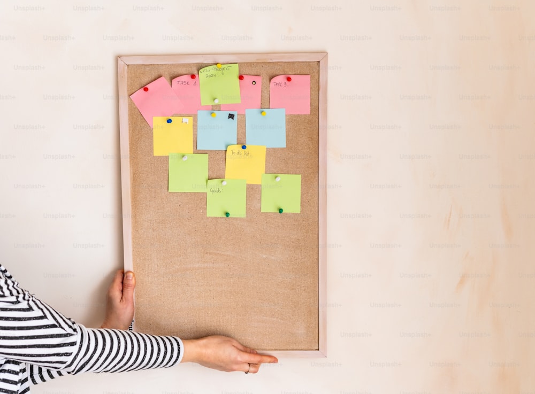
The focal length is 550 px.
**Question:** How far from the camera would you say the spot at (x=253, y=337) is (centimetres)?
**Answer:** 109.6 centimetres

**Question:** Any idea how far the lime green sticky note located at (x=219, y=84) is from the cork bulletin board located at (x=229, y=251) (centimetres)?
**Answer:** 32.6 centimetres

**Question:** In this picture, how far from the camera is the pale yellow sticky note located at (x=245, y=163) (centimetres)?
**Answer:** 107.4 centimetres

